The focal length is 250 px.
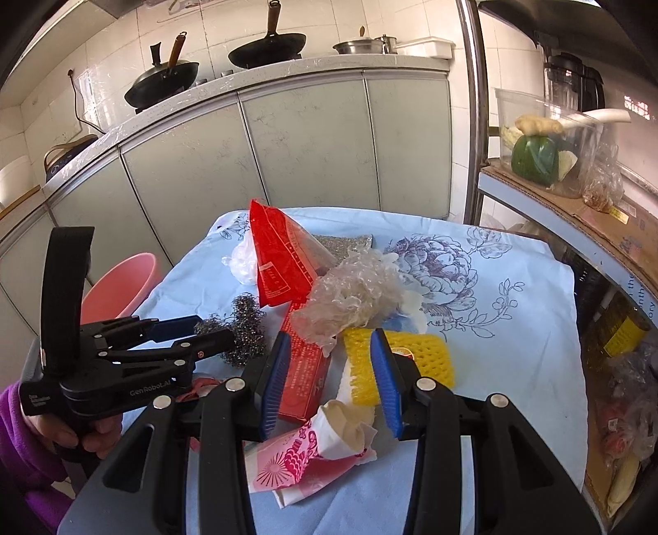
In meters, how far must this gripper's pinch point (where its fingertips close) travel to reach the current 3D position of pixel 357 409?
0.059

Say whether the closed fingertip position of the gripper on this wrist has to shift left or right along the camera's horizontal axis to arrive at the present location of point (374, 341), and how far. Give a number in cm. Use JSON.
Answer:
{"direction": "right", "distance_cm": 2.0}

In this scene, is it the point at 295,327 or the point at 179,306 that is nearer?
the point at 295,327

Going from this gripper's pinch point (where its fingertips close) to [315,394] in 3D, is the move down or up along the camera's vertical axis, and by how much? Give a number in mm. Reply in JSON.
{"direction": "down", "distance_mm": 50}

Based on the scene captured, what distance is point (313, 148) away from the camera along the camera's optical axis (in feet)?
2.409

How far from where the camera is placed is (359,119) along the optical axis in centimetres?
72.0

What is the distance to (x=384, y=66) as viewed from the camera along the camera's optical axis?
0.614 meters

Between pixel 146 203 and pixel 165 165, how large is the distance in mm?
137

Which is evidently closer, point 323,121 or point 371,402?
point 371,402

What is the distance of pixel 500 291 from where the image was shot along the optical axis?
217 mm

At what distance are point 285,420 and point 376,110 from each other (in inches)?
34.45

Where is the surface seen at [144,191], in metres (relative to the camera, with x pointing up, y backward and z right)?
(0.245, -0.598, -0.568)

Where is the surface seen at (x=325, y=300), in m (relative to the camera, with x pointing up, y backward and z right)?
(-0.021, -0.180, -0.002)

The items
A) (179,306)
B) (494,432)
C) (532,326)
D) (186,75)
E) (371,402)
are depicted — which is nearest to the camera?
(494,432)

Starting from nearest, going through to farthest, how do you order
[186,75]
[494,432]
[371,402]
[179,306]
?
[494,432] < [371,402] < [179,306] < [186,75]

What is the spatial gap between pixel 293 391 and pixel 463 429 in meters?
0.124

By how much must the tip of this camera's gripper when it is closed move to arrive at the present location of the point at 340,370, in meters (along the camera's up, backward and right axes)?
(-0.040, -0.056, 0.008)

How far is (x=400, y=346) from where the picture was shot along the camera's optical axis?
0.162 meters

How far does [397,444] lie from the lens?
0.452 ft

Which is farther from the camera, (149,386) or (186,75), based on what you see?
(186,75)

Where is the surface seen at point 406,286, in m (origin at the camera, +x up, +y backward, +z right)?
(-0.015, -0.250, 0.079)

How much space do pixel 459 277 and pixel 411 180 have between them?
0.799 m

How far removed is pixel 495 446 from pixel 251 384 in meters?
0.081

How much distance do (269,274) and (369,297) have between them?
0.277 feet

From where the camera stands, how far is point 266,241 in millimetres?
205

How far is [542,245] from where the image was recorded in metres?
0.235

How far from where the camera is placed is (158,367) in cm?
11.5
